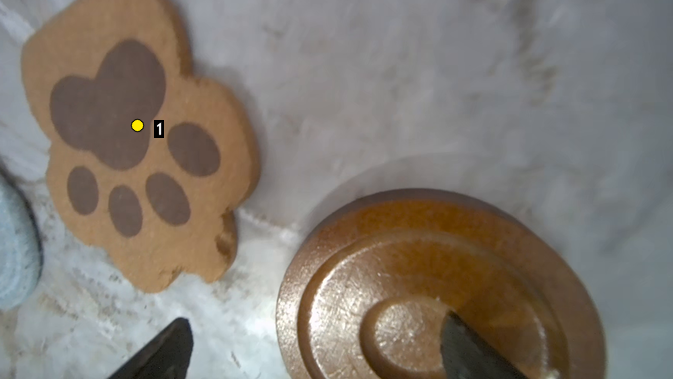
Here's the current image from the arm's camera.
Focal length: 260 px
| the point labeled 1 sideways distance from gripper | left: 7 centimetres |
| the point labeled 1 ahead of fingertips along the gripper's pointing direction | 5 centimetres |
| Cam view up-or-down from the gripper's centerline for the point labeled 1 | up |
